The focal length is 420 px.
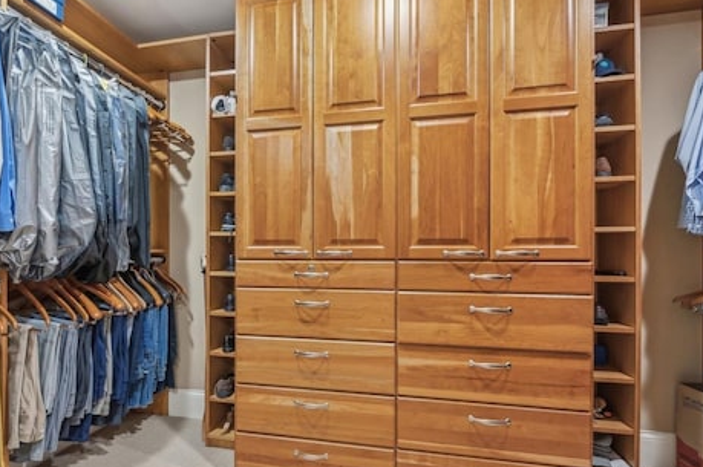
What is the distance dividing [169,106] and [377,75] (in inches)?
66.6

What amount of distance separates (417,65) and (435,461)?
1656mm

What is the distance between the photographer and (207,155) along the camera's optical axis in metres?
2.32

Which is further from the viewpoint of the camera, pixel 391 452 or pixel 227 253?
pixel 227 253

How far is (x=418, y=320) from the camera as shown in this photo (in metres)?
1.80

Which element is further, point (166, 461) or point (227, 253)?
point (227, 253)

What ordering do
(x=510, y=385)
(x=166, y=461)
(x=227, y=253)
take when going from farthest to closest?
(x=227, y=253) > (x=166, y=461) > (x=510, y=385)

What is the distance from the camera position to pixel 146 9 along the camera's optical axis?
2394mm

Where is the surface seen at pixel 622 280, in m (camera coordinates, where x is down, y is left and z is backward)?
(0.22, -1.22, -2.08)

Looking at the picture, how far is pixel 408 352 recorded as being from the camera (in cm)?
180

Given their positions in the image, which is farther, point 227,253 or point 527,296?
point 227,253

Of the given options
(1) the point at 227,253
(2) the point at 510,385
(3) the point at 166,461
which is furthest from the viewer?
(1) the point at 227,253

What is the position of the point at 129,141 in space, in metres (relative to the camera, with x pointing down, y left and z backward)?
(-0.49, 1.19, -2.15)

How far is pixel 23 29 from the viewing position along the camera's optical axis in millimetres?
1541

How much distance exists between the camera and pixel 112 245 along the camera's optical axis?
6.36 feet

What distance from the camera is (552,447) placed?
1.70 meters

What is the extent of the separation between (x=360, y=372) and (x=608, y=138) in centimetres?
168

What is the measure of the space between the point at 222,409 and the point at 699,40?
3.26 m

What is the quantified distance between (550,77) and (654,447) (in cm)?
201

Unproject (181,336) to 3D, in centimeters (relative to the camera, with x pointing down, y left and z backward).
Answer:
(70, 117, -274)

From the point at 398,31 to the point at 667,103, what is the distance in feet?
5.14

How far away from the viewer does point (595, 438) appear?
7.38ft

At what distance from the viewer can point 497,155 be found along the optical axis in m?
1.79
